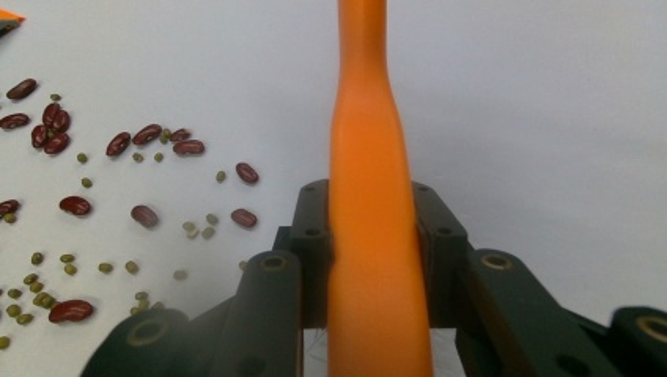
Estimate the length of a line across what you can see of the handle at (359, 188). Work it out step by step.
Real size: about 2.1 cm
Opposite edges: (329, 188), (411, 188)
Size in the image = 411 - 329 = 82 px
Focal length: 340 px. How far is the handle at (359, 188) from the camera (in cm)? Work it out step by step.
Distance = focal length * real size / size in the image = 340 * 2.1 / 82 = 8.7 cm
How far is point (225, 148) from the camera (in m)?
0.18
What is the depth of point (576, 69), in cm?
18.9
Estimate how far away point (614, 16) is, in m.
0.21
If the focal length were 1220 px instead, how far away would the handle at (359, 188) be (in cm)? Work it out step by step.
Distance = focal length * real size / size in the image = 1220 * 2.1 / 82 = 31.2 cm
